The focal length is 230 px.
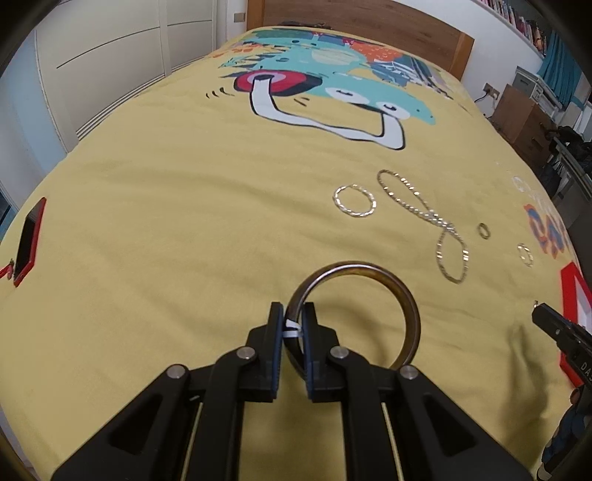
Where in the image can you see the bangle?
[370, 292]

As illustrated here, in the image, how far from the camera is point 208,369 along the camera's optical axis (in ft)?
0.233

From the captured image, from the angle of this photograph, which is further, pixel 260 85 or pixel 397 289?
pixel 260 85

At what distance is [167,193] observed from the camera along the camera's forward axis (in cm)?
19.5

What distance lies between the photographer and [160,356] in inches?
4.84

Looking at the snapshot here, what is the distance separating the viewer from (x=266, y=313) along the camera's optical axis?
0.145m

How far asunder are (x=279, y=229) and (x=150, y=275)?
0.110 metres

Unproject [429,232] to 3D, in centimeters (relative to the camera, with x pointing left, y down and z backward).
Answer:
(-13.0, -1.6, -18.9)

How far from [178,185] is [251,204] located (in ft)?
0.275

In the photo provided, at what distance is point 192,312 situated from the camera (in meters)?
0.141

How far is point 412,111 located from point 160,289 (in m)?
0.521

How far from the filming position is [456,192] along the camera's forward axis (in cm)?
22.7

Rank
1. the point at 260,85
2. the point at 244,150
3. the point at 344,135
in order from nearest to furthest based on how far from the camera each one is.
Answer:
the point at 244,150, the point at 344,135, the point at 260,85

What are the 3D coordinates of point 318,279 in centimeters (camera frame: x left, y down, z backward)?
(-1.4, 1.6, -12.3)

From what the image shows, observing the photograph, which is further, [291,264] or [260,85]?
[260,85]

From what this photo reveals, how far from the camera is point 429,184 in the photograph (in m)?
0.227

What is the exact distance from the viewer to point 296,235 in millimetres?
177

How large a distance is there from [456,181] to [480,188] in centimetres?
5.6
